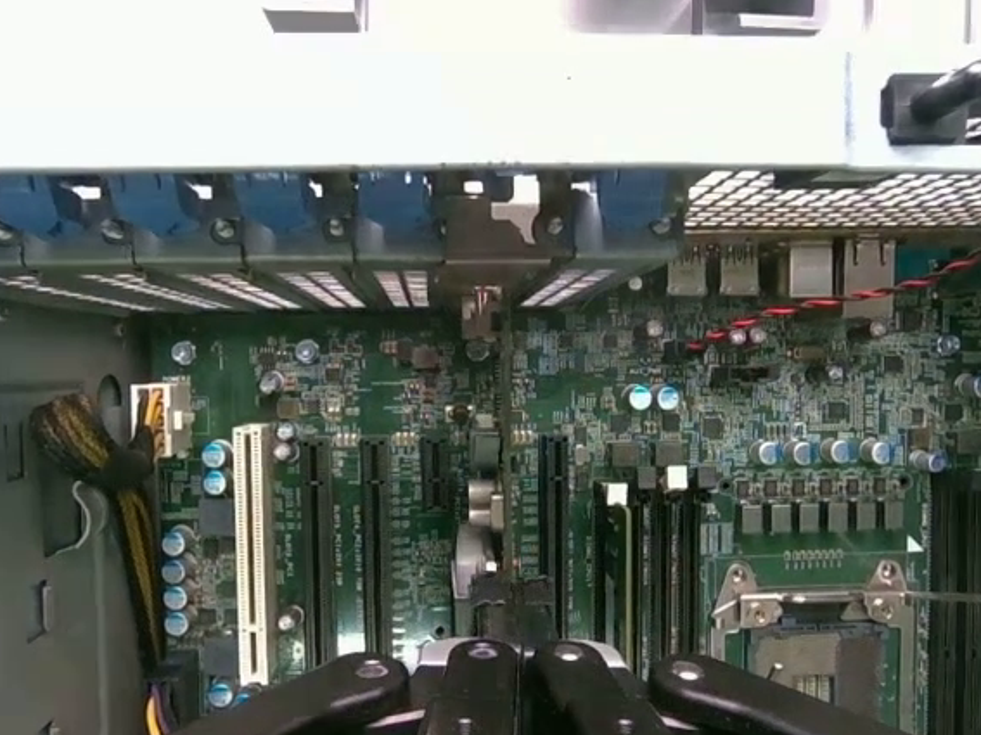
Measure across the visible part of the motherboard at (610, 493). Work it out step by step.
Actual size ~ 27.7 cm
Endpoints: (161, 477), (942, 506)
Size in the image = sqrt((942 - 161)**2 + (506 - 477)**2) = 782 px
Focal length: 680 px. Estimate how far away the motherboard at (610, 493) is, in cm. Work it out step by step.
Distance from the camera = focal length * actual size / size in the image = 680 * 27.7 / 782 = 24.1 cm
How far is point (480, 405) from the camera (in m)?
0.24
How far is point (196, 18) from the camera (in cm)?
24.4
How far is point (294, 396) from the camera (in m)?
0.23
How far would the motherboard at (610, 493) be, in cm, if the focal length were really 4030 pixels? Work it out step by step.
Distance from the camera = focal length * actual size / size in the image = 4030 * 27.7 / 782 = 142.8 cm
